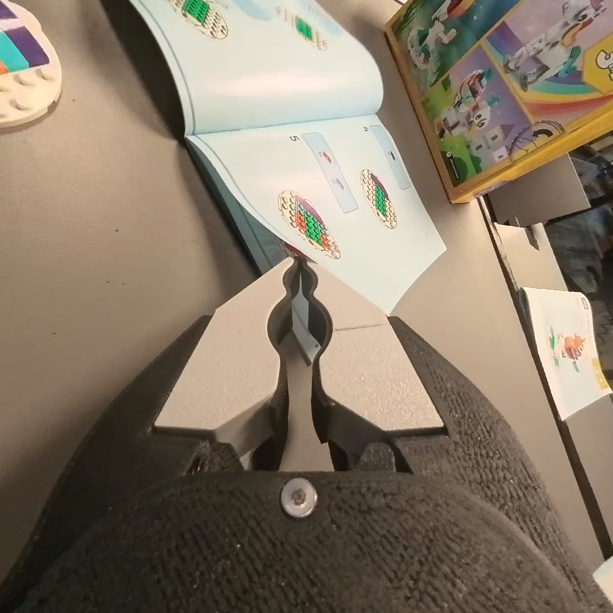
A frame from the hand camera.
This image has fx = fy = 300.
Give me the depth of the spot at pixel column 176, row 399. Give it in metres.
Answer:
0.072
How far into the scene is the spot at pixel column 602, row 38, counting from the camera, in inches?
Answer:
7.3
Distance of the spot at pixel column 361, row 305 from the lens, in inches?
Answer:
4.0
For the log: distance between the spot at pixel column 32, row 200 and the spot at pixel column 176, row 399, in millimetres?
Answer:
95
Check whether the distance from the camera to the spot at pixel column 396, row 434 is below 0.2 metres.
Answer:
yes
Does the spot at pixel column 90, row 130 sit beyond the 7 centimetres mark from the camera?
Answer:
yes
